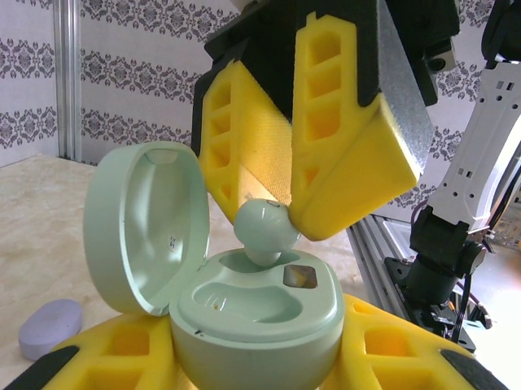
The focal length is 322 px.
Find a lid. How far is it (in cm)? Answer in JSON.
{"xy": [151, 220], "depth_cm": 8.1}
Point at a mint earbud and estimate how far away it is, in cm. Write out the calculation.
Location: (262, 228)
Opposite edges: (249, 200), (280, 254)
Apparent size = √((280 − 249)² + (254 − 200)²) = 62 px
Real size ≈ 1.8 cm
Depth = focal length × real size / apparent size = 322 × 1.8 / 62 = 9.3 cm
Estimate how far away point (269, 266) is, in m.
0.092
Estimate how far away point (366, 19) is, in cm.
8.3
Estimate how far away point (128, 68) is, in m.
0.725
